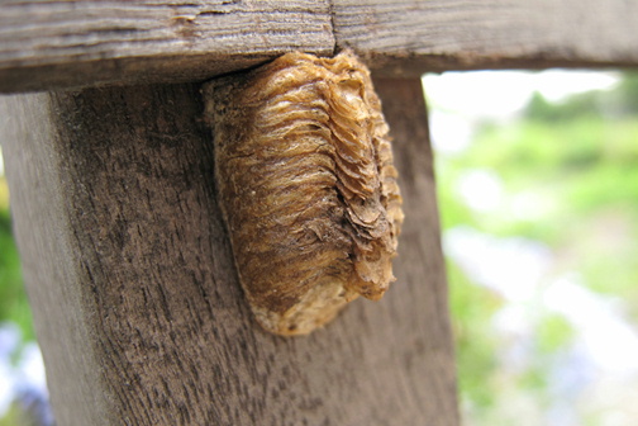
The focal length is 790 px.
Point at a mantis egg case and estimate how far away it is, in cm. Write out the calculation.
Location: (305, 185)
Edges: (290, 53), (320, 325)
Apparent span = √((320 - 290)² + (325 - 53)²) = 274 px
Real span ≈ 2.6 cm
Distance from the camera = focal length · real span / apparent span = 790 · 2.6 / 274 = 7.5 cm
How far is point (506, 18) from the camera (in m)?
0.09
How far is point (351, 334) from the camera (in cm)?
9.5
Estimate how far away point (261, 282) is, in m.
0.08
